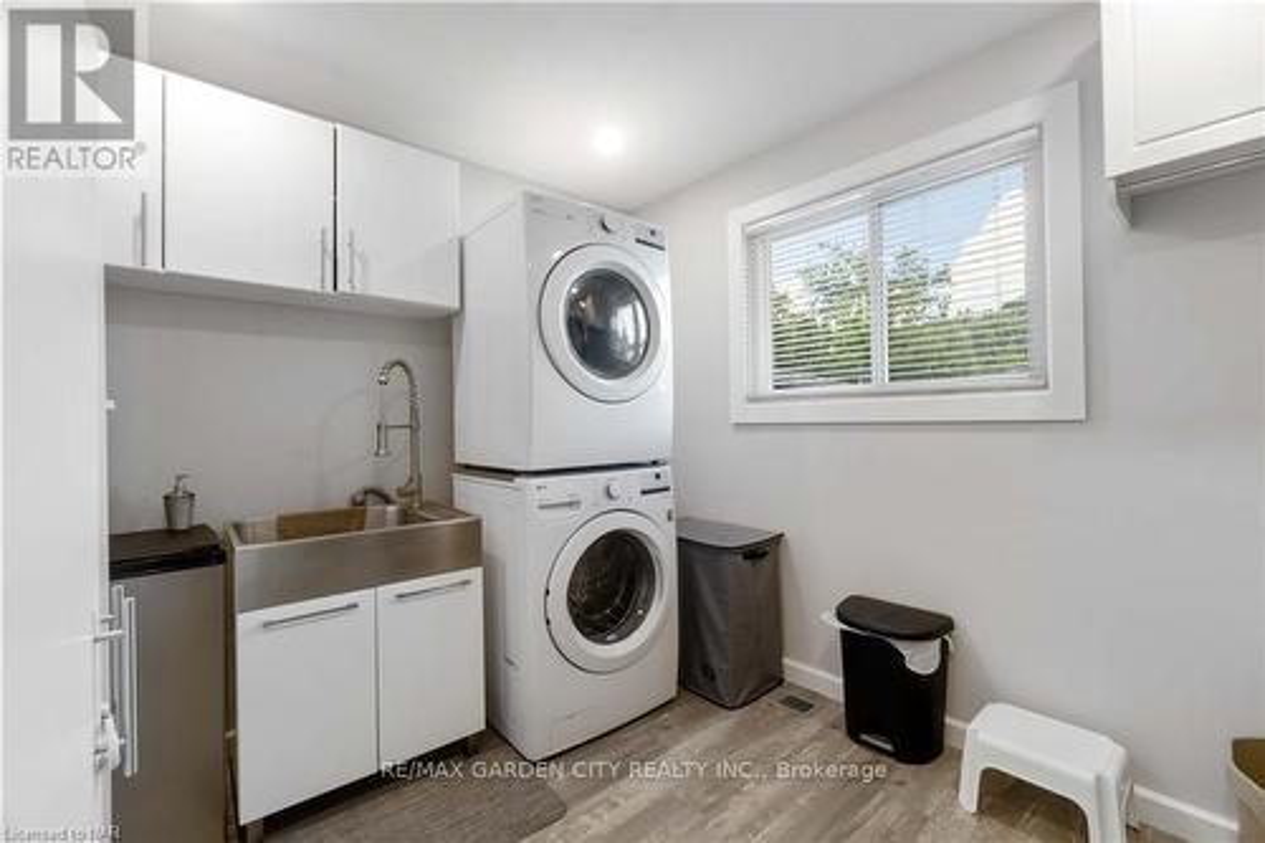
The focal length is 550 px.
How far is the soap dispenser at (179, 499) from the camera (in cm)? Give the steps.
Endpoints: (180, 474), (179, 531)
True size ≈ 18.8 cm
Size in pixels = √((180 − 179)² + (531 − 474)²) = 57 px
Depth = focal length × true size / size in pixels = 550 × 18.8 / 57 = 181.4 cm
